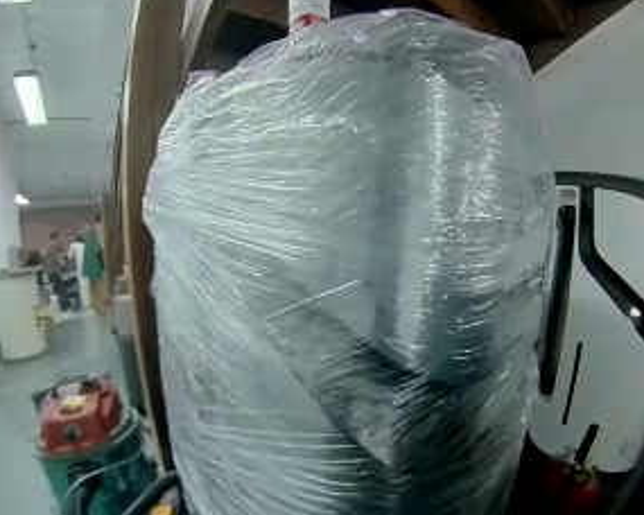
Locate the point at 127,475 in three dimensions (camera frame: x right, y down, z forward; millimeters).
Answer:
(-560, 568, 746)

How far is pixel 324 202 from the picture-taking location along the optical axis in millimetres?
341

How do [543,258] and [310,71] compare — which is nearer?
[310,71]

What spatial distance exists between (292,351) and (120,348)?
4.355 feet

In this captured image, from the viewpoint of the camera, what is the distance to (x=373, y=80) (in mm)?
326

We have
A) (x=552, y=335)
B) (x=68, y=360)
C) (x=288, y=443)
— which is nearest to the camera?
(x=288, y=443)

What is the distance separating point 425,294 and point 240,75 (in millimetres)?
336

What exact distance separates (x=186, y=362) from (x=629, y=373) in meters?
1.026

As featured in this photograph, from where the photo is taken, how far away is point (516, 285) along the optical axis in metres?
0.381

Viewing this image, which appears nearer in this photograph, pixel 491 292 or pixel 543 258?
pixel 491 292

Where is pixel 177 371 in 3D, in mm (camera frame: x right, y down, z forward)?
(-257, 188, 550)

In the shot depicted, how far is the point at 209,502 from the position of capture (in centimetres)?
48.3

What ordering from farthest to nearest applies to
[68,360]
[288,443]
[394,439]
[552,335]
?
1. [68,360]
2. [552,335]
3. [288,443]
4. [394,439]

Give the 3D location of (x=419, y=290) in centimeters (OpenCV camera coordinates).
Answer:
(9.7, 3.0, 33.6)

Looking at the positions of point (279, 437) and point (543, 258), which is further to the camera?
point (543, 258)

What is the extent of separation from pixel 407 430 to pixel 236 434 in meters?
0.235

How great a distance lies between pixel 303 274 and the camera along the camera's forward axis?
346 millimetres

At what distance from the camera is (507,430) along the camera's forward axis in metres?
0.403

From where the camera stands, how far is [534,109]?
1.469 feet

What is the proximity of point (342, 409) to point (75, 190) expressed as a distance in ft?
16.443

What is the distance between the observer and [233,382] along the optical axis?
404 millimetres

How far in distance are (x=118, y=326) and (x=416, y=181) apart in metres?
1.434

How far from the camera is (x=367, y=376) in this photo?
317 mm
